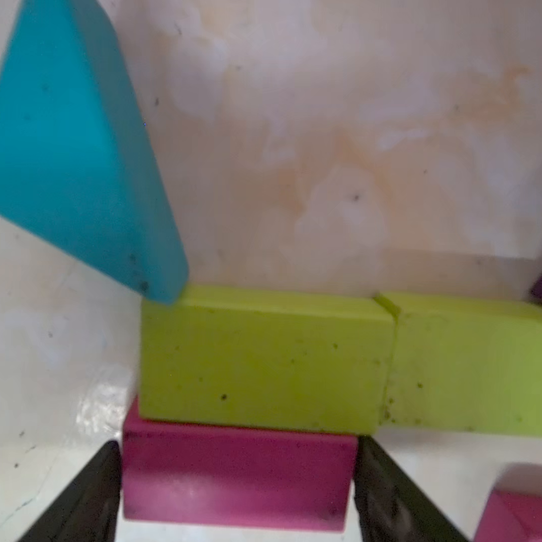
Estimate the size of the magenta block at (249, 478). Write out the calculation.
Actual size ≈ 6.0 cm
Opposite edges: (122, 459), (349, 494)
Size in pixels = √((349 - 122)² + (494 - 459)²) = 230 px
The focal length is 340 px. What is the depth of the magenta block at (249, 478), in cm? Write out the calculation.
Distance = focal length · actual size / size in pixels = 340 · 6.0 / 230 = 8.9 cm
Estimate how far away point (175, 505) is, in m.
0.089
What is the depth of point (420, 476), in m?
0.104
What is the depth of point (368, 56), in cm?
8.1
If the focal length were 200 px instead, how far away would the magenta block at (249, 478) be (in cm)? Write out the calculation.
Distance = focal length · actual size / size in pixels = 200 · 6.0 / 230 = 5.2 cm
